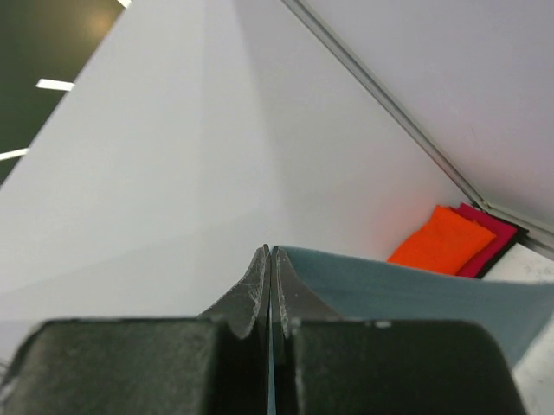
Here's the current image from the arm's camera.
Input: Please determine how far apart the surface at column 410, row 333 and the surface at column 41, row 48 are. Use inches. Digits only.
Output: 114.2
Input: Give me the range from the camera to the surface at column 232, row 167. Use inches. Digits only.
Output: 32.4
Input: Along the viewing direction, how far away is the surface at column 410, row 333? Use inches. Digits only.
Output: 1.3
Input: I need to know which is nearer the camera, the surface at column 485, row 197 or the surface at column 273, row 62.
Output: surface at column 273, row 62
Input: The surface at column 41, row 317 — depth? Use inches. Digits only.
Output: 34.9
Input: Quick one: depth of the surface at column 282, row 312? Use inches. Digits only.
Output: 3.2
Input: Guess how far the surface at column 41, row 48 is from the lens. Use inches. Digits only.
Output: 87.5
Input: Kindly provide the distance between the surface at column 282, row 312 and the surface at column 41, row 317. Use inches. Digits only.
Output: 41.3
